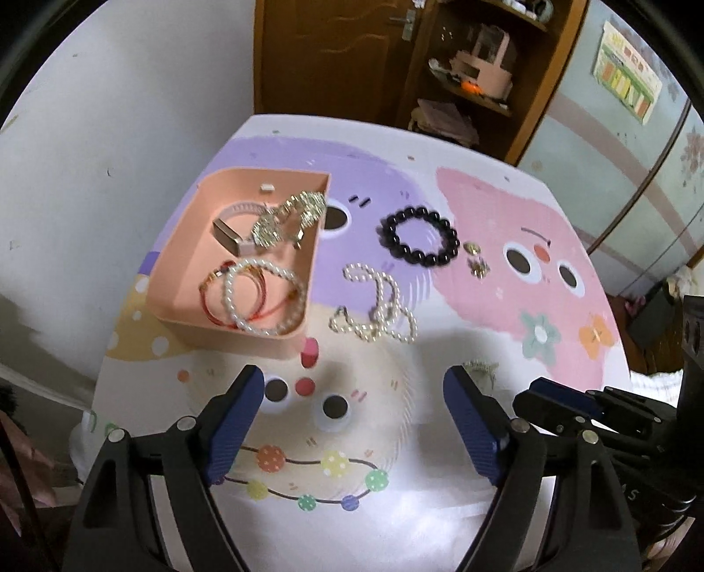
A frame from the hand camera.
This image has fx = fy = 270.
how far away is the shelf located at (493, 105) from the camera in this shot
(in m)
0.683 meters
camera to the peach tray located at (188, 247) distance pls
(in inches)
8.6 inches
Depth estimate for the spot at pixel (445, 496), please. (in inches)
6.1 inches
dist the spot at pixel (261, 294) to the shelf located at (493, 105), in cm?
101.5 centimeters
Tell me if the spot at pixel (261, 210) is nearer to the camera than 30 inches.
yes
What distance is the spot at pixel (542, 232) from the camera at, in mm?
355 millimeters
